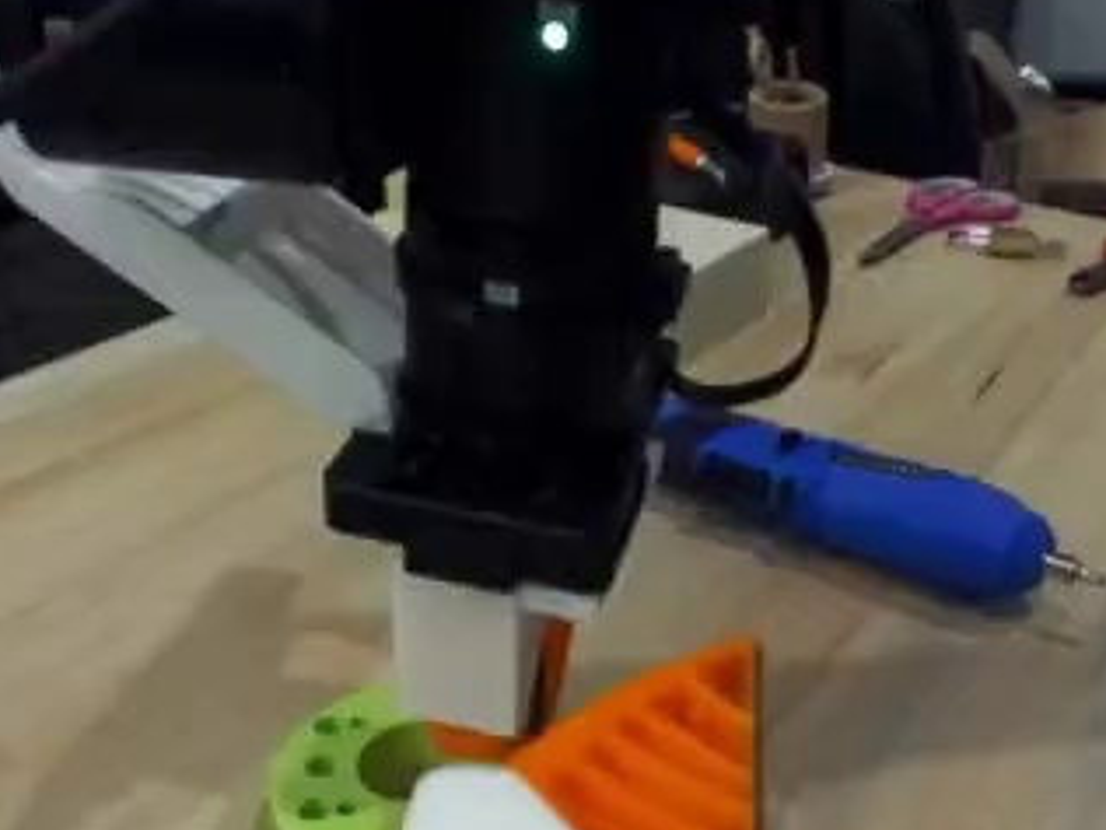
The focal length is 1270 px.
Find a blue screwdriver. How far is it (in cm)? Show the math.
Pixel: (859, 506)
Endpoints: (846, 558), (881, 455)
Apparent size = √((881 − 846)² + (558 − 455)²) = 109 px
Actual size ≈ 4.4 cm
Depth = focal length × actual size / apparent size = 1270 × 4.4 / 109 = 51.3 cm
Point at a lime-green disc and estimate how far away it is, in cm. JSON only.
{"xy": [348, 796], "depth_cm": 37.5}
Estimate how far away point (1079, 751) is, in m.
0.441
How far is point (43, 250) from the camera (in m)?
3.247
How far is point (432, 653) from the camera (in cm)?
31.6
